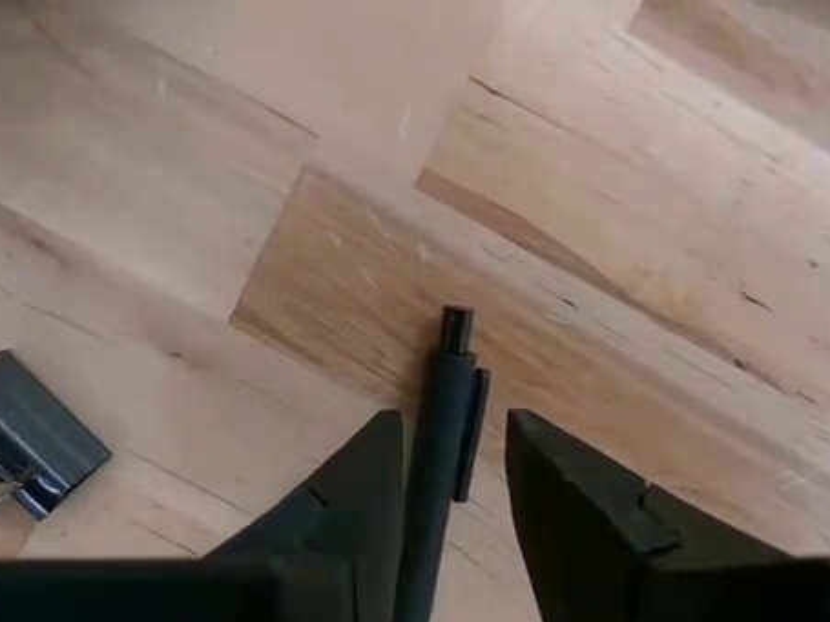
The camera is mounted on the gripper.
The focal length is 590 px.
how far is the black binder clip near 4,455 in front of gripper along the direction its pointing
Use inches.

0.4

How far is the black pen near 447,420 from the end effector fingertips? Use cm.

1.3

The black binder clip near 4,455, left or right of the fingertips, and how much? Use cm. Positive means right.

-9.4

